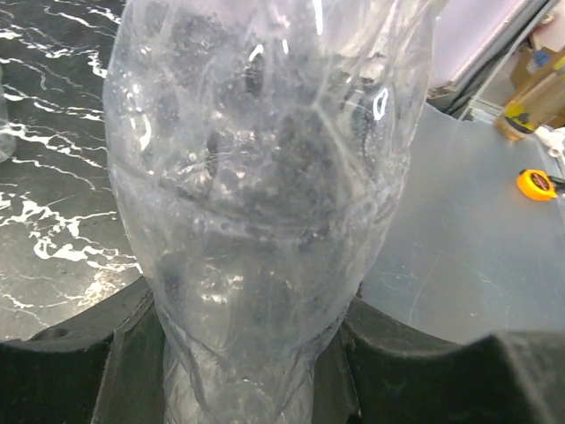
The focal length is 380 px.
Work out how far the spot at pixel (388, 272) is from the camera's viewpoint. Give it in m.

0.511m

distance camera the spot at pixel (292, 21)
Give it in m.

0.070m

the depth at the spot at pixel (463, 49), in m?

0.729m

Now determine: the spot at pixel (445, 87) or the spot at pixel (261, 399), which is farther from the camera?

the spot at pixel (445, 87)

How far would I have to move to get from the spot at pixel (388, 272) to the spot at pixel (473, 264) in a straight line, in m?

0.153m

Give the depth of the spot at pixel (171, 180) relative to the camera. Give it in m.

0.072m

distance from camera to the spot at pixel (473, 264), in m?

0.578m

